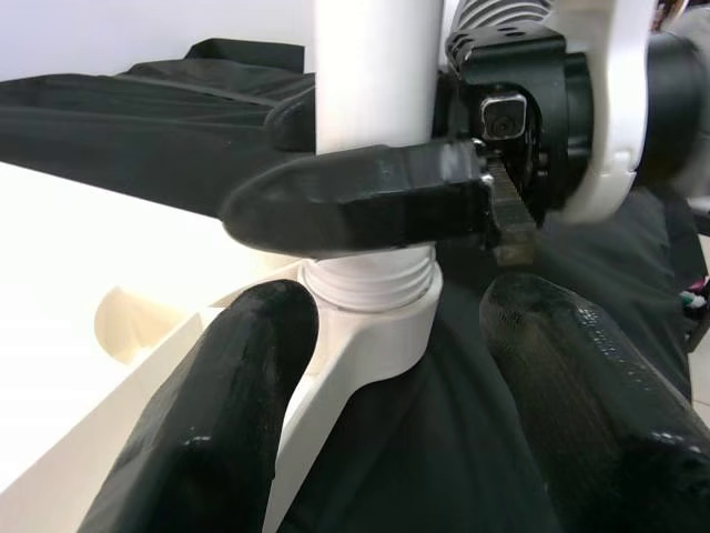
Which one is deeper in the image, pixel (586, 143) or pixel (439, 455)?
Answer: pixel (439, 455)
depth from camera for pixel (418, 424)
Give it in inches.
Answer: 6.1 in
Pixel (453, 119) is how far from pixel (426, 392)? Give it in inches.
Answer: 3.8 in
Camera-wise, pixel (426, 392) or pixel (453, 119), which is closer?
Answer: pixel (453, 119)
